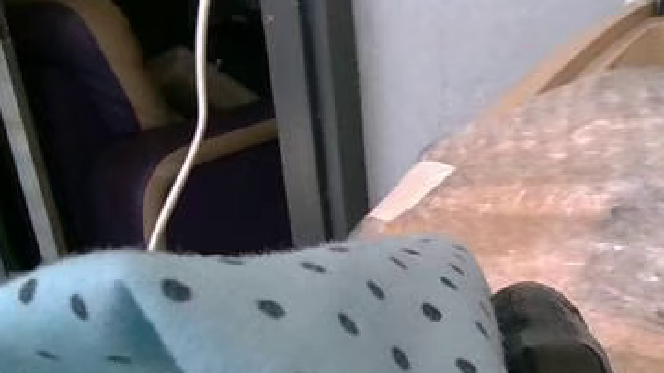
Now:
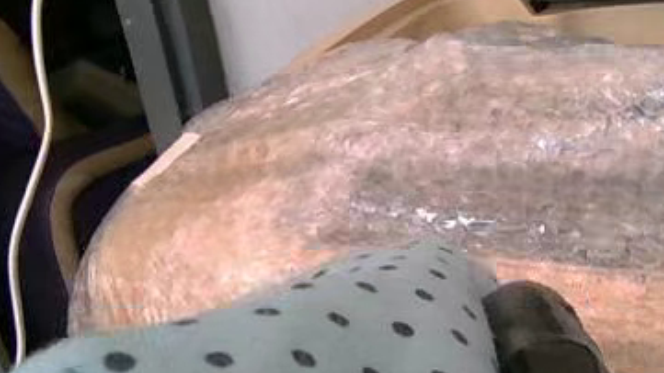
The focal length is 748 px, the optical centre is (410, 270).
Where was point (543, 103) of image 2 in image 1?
out of view
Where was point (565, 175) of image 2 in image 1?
out of view
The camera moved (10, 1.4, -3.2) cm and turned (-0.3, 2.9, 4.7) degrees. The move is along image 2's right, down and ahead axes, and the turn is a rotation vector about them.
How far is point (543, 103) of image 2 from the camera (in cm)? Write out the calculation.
In image 1: out of view, so can't triangulate
Estimated depth ~ 23.2 cm
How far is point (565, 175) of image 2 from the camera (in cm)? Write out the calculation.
In image 1: out of view, so can't triangulate
Estimated depth ~ 21.0 cm
